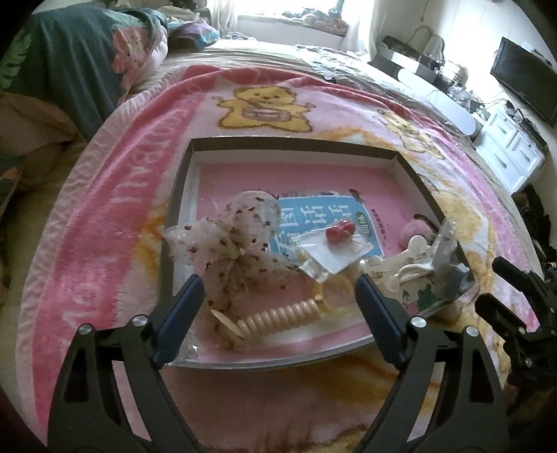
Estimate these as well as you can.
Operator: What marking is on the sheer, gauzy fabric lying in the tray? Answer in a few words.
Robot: Small dark spots
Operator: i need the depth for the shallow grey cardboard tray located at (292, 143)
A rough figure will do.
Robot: 10 inches
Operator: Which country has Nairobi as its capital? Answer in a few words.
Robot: Kenya
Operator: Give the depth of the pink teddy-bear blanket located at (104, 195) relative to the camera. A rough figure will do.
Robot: 8 inches
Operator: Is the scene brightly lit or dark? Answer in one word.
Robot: Bright
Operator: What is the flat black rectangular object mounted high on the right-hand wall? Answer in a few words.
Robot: A television or monitor
